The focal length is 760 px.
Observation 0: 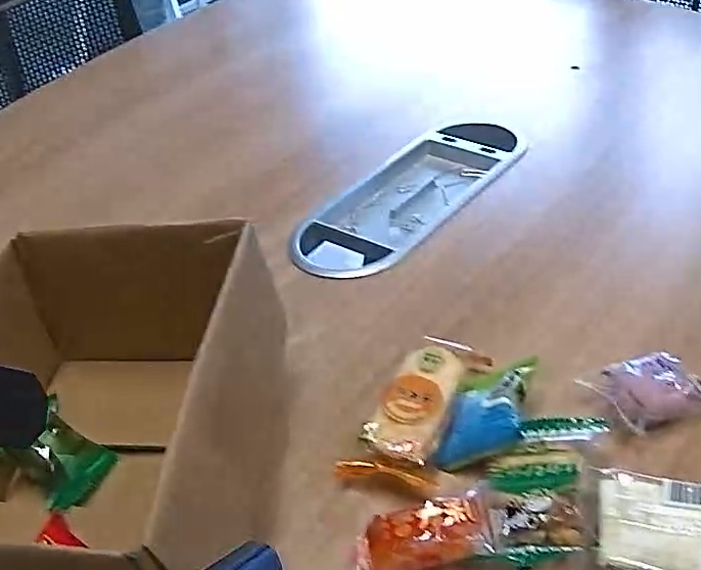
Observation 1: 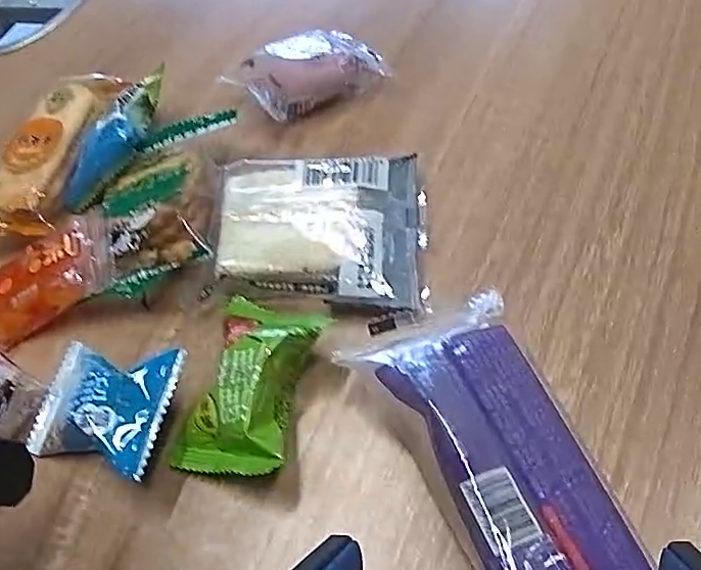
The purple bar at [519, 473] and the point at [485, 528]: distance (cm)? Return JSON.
{"answer_cm": 1.9}

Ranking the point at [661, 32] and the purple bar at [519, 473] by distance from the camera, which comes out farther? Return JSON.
{"answer": "point at [661, 32]"}

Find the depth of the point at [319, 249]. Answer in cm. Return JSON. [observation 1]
{"answer_cm": 27.3}

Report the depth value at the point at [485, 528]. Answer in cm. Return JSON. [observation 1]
{"answer_cm": 19.5}

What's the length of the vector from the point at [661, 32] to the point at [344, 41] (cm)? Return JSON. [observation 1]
{"answer_cm": 15.9}

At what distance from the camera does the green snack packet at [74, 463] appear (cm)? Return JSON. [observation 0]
{"answer_cm": 38.1}

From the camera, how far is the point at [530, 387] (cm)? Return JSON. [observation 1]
{"answer_cm": 22.5}

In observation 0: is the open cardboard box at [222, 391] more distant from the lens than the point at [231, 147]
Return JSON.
{"answer": false}

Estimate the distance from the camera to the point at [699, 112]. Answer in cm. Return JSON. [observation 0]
{"answer_cm": 67.5}

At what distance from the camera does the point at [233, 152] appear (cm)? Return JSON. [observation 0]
{"answer_cm": 68.5}

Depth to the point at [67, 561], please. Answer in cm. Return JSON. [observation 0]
{"answer_cm": 25.0}

